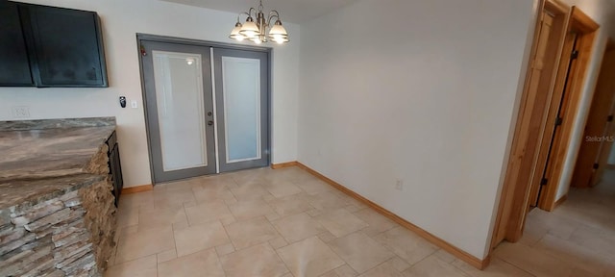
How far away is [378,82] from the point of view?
9.20 feet

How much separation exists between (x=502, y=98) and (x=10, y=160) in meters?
3.34

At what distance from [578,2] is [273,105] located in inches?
141

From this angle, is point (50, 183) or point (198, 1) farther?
point (198, 1)

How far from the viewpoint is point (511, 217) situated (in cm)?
237

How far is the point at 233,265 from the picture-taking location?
202 cm

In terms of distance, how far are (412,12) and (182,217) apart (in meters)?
3.13

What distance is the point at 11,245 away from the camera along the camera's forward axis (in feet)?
4.09

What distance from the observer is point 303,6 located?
315 cm

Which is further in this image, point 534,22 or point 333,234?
point 333,234

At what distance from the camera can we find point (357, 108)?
123 inches

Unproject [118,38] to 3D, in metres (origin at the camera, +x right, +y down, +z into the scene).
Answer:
(-2.18, -1.15, 2.90)

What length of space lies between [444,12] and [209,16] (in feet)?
9.29

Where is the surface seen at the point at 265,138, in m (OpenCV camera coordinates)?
(-0.72, 0.01, 4.35)

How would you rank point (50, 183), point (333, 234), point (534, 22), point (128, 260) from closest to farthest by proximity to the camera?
1. point (50, 183)
2. point (534, 22)
3. point (128, 260)
4. point (333, 234)

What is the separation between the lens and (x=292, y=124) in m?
4.43

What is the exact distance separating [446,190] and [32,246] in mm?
2864

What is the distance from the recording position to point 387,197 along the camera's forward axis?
9.32ft

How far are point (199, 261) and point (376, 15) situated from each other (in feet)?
9.67

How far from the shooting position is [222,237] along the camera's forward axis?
7.84ft

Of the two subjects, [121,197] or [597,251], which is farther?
[121,197]

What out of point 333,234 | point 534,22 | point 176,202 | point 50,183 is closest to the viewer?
point 50,183

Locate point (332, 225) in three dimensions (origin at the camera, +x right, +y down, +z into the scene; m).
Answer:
(0.27, 0.92, 2.66)
